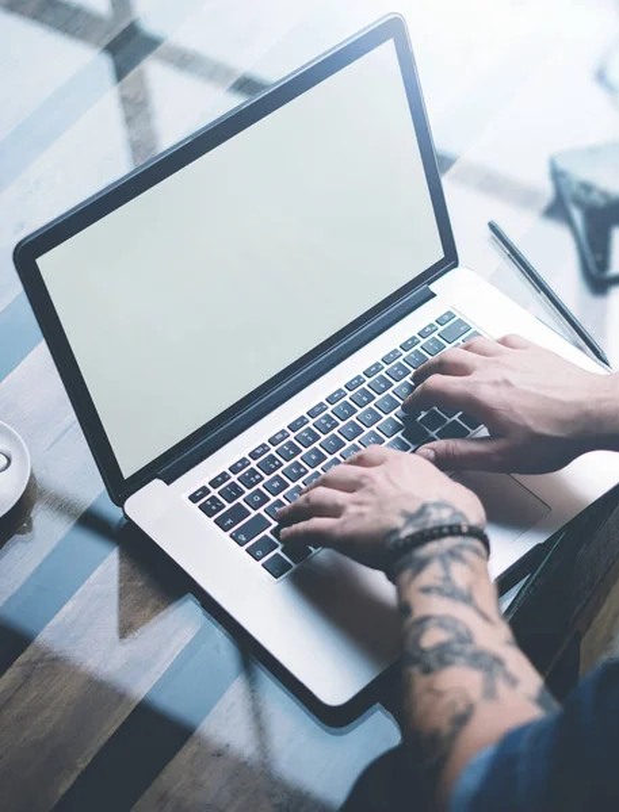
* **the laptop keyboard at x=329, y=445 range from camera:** 118.6 cm
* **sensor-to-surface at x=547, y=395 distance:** 118.3 cm
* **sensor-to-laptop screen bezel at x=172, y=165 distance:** 108.4 cm
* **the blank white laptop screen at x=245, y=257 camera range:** 116.1 cm
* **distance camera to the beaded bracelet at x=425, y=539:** 108.0 cm
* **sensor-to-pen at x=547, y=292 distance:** 132.7 cm
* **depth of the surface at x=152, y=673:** 112.8 cm
